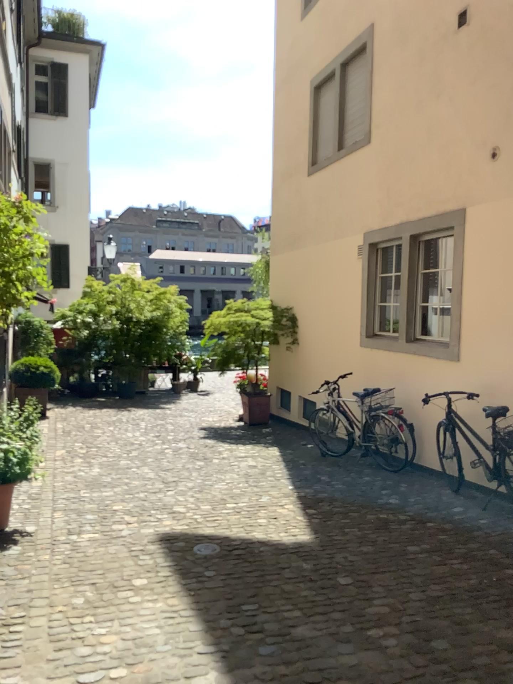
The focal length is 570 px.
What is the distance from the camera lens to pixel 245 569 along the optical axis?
3551mm

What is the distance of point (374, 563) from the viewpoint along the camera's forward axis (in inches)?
146

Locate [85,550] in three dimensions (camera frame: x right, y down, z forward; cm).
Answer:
(-118, 144, 388)

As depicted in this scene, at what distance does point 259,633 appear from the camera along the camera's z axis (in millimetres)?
2773

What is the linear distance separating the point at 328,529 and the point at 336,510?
1.72 feet

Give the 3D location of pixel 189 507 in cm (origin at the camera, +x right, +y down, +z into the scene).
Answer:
(-58, 143, 483)

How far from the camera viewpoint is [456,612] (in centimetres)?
302

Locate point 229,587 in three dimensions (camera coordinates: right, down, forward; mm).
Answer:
(-160, 1430, 3275)

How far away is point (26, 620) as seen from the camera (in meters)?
2.89

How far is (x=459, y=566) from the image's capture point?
12.0ft

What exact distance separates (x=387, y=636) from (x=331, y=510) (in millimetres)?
2093

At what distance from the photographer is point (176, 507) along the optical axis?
4.83 m

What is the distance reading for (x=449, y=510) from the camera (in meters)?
4.98

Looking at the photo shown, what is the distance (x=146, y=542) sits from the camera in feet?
13.2
